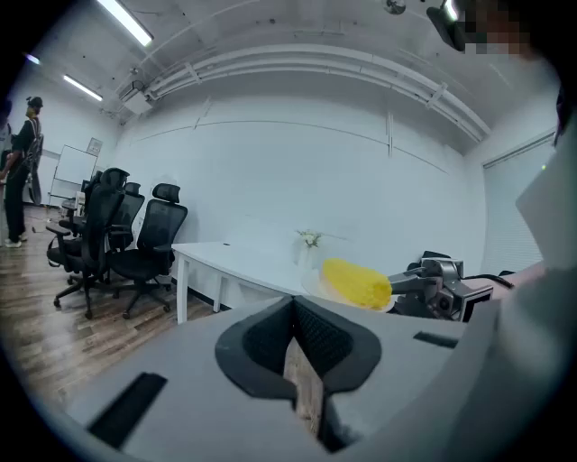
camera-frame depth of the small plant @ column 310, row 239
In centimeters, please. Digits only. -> 106.6
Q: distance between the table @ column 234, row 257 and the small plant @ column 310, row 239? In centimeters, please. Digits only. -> 58.1
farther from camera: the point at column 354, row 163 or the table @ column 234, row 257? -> point at column 354, row 163
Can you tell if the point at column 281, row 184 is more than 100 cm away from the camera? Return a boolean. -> True
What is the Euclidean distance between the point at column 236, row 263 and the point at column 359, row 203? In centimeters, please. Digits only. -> 115.7
